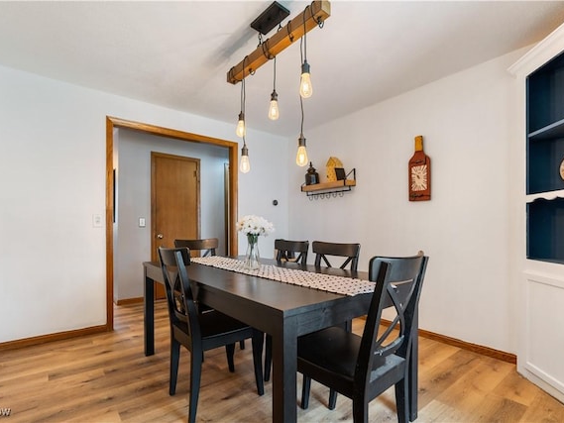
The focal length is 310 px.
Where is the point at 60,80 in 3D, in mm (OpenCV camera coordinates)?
(-1993, -1179, 2768)

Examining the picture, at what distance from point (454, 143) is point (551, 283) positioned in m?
1.31

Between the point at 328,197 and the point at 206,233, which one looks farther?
the point at 206,233

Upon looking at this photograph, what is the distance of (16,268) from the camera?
2.58 m

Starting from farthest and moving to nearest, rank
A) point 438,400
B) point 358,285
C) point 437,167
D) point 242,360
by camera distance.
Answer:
point 437,167 > point 242,360 > point 438,400 > point 358,285

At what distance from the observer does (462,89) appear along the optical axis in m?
2.71

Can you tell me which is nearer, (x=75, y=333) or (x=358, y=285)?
(x=358, y=285)

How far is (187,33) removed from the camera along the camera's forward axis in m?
2.06

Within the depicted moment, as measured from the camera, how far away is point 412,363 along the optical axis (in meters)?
1.68

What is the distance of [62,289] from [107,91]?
1909mm

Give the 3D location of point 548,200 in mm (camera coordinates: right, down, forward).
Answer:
(1785, -73, 2159)

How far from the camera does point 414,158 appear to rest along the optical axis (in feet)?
9.87

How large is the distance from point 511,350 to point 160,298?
3.90 meters

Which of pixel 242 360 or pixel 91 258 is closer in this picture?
pixel 242 360

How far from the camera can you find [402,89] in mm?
3045

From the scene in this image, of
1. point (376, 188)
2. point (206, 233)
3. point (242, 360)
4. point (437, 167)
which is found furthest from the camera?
point (206, 233)

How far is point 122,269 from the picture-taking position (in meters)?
4.02

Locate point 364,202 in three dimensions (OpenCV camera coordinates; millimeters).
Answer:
(916, -99, 3532)

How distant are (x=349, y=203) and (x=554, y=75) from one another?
2.02 metres

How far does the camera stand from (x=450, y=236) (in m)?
2.78

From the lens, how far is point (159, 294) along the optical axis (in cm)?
427

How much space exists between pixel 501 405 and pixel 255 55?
2.59 meters

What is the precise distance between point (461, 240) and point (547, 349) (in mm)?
943
